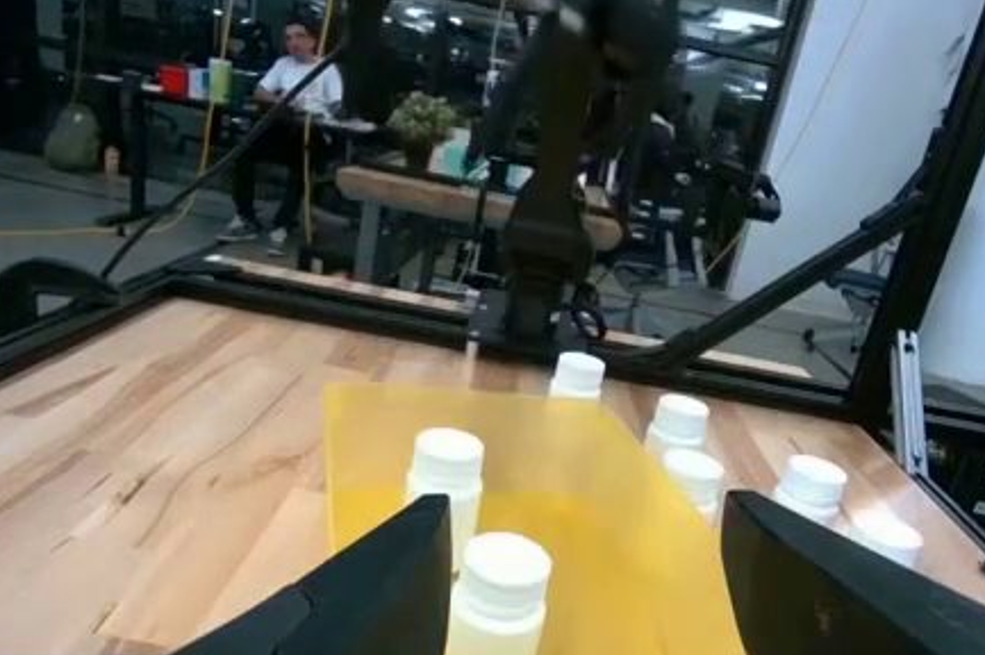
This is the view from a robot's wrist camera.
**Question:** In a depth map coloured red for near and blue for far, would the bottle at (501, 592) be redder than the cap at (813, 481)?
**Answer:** Yes

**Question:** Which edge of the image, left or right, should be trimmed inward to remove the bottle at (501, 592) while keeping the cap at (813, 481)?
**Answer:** Left

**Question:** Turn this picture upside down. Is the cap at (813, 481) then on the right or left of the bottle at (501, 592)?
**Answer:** Left

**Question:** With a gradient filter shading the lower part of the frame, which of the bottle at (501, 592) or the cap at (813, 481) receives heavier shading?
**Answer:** The bottle

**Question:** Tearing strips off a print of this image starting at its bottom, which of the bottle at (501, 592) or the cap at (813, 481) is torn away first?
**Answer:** The bottle

